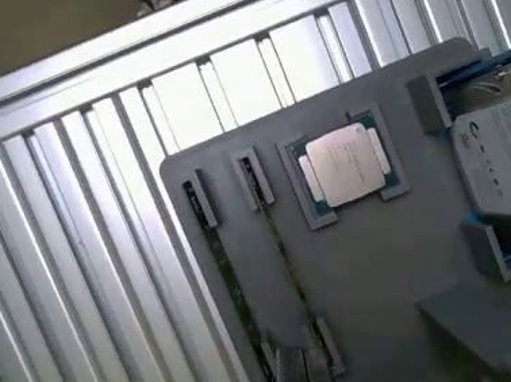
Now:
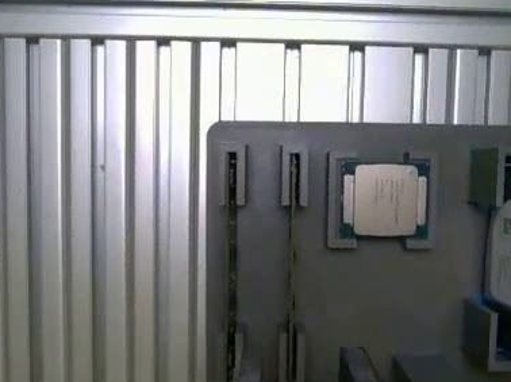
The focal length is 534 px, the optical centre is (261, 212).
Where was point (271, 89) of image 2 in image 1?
[200, 108]
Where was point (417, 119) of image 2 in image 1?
[345, 77]
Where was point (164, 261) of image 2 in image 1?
[171, 304]
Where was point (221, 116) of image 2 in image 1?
[166, 152]
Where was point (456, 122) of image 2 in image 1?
[382, 64]
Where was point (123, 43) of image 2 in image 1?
[51, 125]
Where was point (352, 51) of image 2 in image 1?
[259, 42]
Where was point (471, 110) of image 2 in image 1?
[391, 47]
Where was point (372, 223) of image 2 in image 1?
[342, 191]
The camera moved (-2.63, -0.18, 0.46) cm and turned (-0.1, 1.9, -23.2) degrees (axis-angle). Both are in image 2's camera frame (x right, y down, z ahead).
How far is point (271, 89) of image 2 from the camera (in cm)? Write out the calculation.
Same point in image 1: (200, 108)
Lens distortion: small
With the camera's turn undone = (200, 108) rotated by (0.1, -1.9, 23.2) degrees = (229, 88)
Parallax in x = 229 − 271 = -42 px
Pixels from centre = 229 − 261 = -32 px
Depth = (focal length × move right − pixels from centre × move ahead) ÷ parallax = (534 × (-2.63) − (-32) × 0.46) ÷ (-42) = (-1404.42 − (-14.72)) ÷ (-42) = -1389.7 ÷ (-42) = 33.1 cm
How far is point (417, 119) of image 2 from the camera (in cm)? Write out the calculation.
Same point in image 1: (345, 77)
Lens distortion: small
With the camera's turn undone = (345, 77) rotated by (0.1, -1.9, 23.2) degrees = (374, 117)
Parallax in x = 374 − 417 = -43 px
Pixels from centre = 374 − 261 = 113 px
Depth = (focal length × move right − pixels from centre × move ahead) ÷ parallax = (534 × (-2.63) − 113 × 0.46) ÷ (-43) = (-1404.42 − 51.98) ÷ (-43) = -1456.4 ÷ (-43) = 33.9 cm
